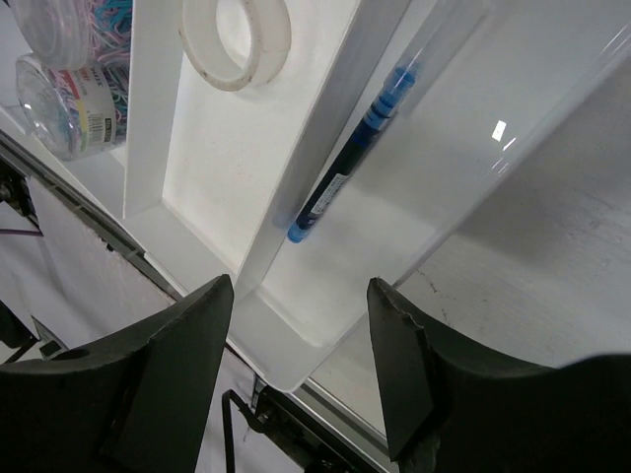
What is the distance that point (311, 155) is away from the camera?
171 millimetres

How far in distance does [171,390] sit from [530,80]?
5.57 inches

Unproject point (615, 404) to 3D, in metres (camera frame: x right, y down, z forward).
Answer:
(0.026, 0.014, 0.032)

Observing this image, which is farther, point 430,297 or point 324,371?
point 324,371

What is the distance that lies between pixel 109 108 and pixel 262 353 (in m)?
0.17

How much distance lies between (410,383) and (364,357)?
0.17 meters

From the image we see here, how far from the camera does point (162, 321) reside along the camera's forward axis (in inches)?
3.83

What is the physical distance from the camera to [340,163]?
6.91 inches

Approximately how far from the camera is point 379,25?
0.435 ft

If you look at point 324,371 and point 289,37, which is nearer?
point 289,37

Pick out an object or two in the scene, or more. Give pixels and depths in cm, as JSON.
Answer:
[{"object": "blue pen", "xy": [345, 168], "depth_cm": 17.6}]

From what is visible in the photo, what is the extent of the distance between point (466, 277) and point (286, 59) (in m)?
0.13

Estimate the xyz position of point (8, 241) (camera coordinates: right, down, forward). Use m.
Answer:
(-0.538, -0.001, 0.668)

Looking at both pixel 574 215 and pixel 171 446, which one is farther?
pixel 574 215

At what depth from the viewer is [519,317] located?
17.2cm

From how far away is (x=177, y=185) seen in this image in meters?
0.27

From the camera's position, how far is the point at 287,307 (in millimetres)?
265

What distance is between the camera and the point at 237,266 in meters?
0.27
